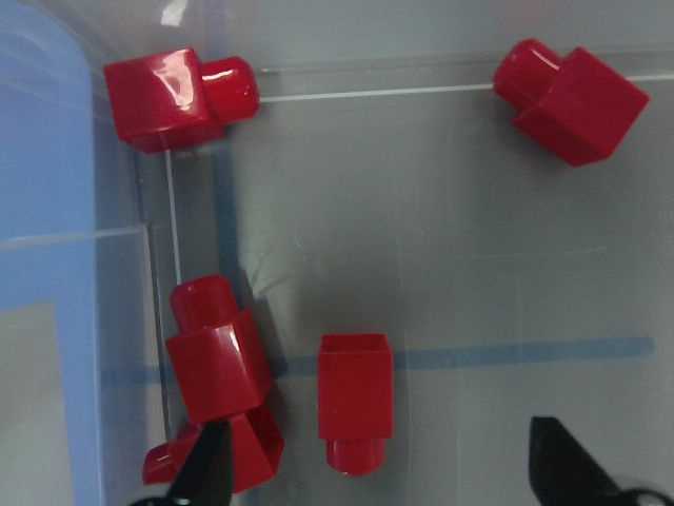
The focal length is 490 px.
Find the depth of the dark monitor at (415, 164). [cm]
No dark monitor visible.

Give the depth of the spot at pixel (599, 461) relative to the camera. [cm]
24.6 cm.

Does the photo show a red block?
Yes.

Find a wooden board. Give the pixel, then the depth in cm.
Wooden board not found.

